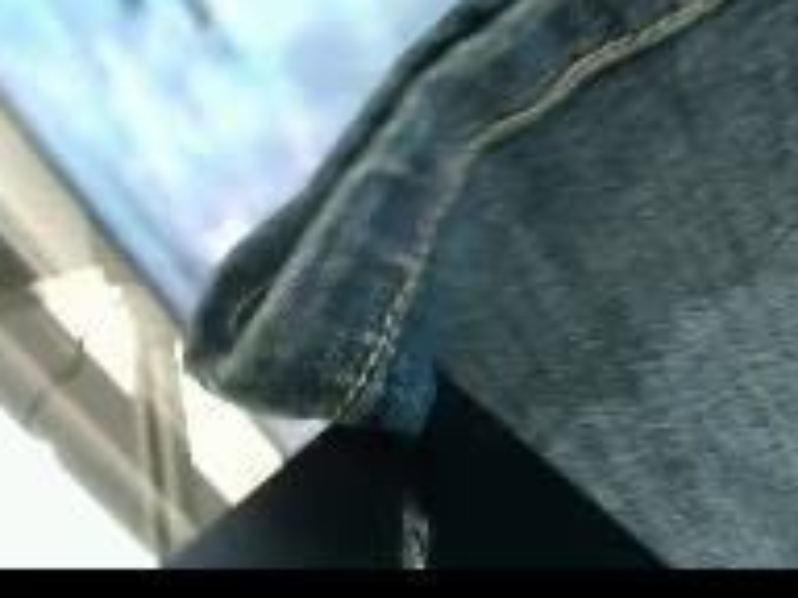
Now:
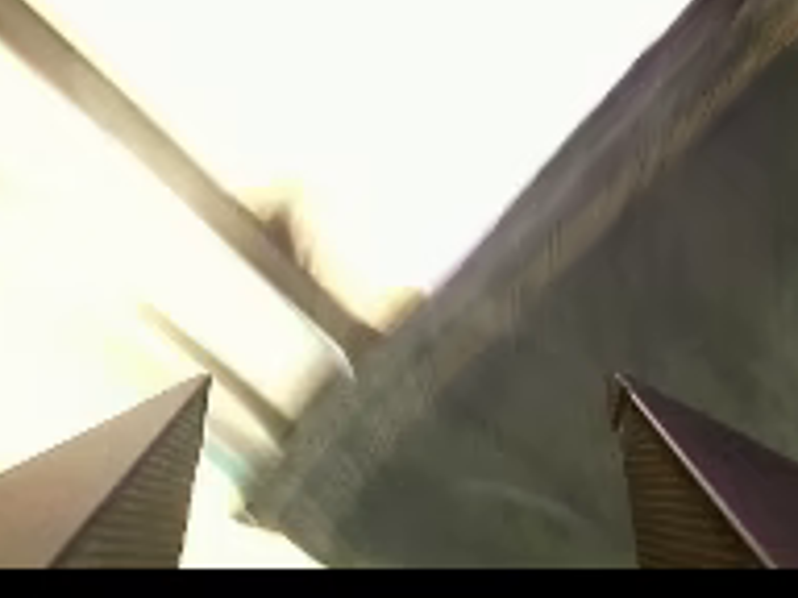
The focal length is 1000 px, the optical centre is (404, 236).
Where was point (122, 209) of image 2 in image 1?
out of view
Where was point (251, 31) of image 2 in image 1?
out of view
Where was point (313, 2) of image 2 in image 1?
out of view
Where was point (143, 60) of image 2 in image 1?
out of view
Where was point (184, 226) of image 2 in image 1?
out of view
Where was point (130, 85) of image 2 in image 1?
out of view
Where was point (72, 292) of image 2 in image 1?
out of view
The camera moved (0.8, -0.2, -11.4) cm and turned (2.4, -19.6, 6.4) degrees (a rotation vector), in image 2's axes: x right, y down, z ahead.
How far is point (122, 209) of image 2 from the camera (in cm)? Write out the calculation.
In image 1: out of view, so can't triangulate
Depth ≈ 26.3 cm
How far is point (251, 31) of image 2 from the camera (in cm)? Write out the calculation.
In image 1: out of view, so can't triangulate
Depth ≈ 24.3 cm
